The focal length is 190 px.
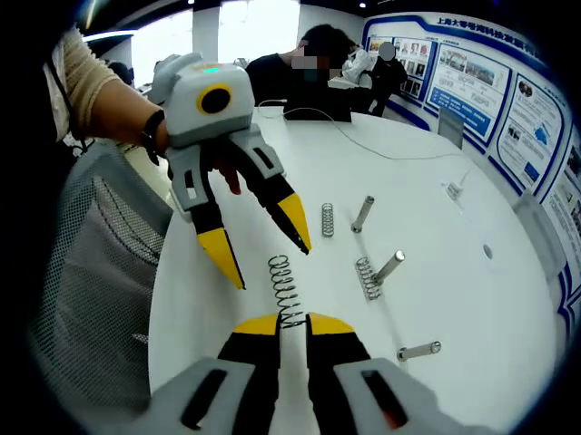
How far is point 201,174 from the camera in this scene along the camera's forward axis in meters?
0.14

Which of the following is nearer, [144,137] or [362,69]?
[144,137]

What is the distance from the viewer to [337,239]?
0.804ft

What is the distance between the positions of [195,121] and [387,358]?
281mm

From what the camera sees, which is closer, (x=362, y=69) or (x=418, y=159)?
(x=418, y=159)

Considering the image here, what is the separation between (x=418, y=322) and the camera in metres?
0.17

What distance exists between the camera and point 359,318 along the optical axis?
0.18 metres

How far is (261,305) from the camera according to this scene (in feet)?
0.60

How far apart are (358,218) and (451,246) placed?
19.8cm

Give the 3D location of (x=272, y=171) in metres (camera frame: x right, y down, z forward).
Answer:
(-0.018, -0.044, 0.156)

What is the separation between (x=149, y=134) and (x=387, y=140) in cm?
58.8

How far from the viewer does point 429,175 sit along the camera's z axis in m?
0.40

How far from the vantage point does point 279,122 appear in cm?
50.0

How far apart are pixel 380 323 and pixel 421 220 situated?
0.20 m

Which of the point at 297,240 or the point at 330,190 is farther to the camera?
the point at 330,190

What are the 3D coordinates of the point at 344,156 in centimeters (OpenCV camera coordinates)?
(11.1, -15.0, 39.3)

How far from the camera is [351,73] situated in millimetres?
1693
